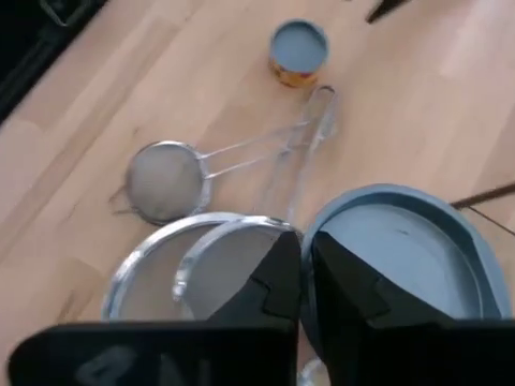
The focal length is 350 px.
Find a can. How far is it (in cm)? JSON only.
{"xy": [299, 49], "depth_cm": 37.1}
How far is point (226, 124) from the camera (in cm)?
37.9
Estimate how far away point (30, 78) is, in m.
0.373
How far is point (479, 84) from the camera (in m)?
0.408
